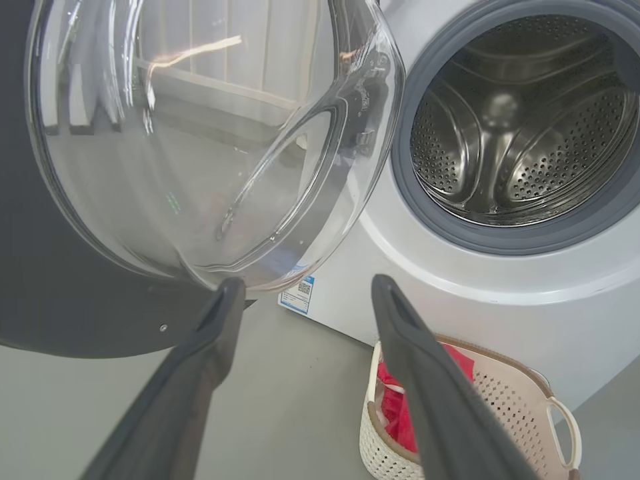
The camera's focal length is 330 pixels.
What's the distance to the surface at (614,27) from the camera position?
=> Roughly 36cm from the viewpoint.
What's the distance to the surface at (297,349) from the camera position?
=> Roughly 68cm from the viewpoint.
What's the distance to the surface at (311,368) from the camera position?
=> Roughly 65cm from the viewpoint.
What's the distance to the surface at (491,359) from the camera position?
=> Roughly 58cm from the viewpoint.
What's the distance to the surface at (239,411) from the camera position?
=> Roughly 55cm from the viewpoint.
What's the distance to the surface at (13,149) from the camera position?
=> Roughly 16cm from the viewpoint.
